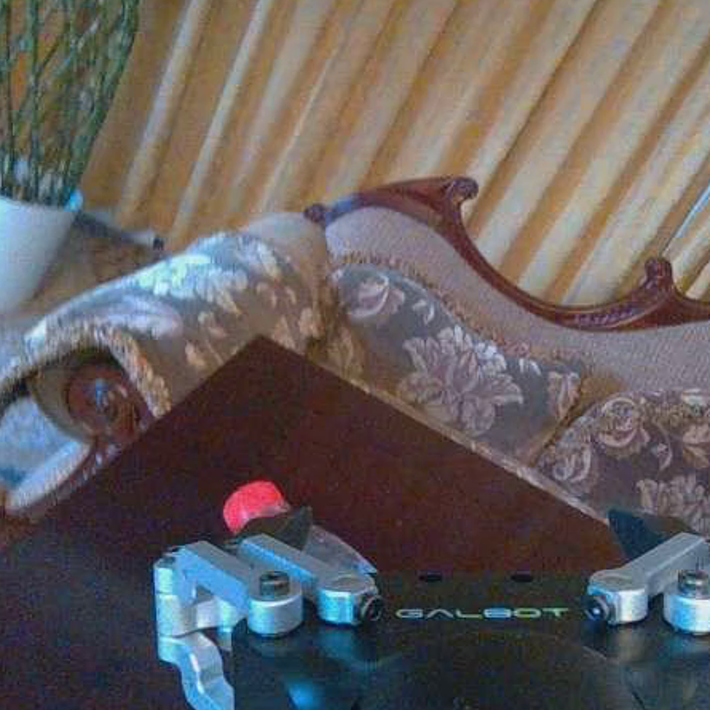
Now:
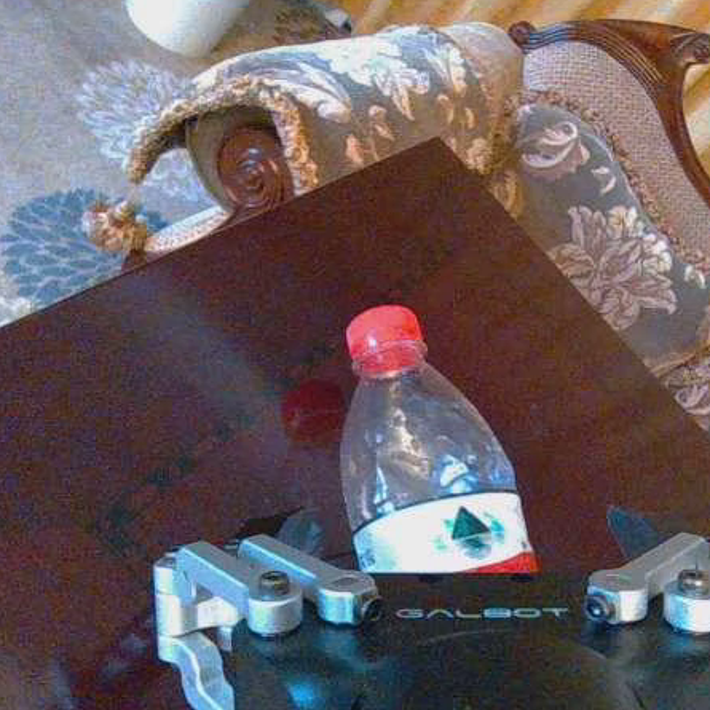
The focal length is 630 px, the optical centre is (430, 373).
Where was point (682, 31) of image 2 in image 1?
[445, 179]
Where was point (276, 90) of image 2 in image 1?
[109, 326]
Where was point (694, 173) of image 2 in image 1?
[498, 283]
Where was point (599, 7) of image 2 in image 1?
[374, 176]
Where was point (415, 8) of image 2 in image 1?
[217, 213]
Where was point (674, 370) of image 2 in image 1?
[543, 451]
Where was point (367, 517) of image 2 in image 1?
hidden
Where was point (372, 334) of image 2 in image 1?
[244, 508]
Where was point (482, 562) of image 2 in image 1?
hidden
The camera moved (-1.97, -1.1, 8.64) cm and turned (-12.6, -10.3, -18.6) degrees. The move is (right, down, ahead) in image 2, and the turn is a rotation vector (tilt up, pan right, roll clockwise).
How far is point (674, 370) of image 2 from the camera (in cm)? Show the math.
Match in image 1: (543, 451)
Lens distortion: small
Corrected for the turn = (543, 451) rotated by (12.6, 10.3, 18.6) degrees = (652, 366)
Disparity in x = 652 - 674 = -22 px
Pixels from centre = 652 - 430 = 222 px
Depth = (focal length × move right - pixels from centre × move ahead) / disparity = (630 × (-1.97) - 222 × 8.64) / (-22) = (-1241.1 - 1918.08) / (-22) = -3159.18 / (-22) = 143.6 cm
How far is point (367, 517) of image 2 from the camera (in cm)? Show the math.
Match in image 1: hidden, so can't triangulate
Depth by eye ≈ 22.5 cm
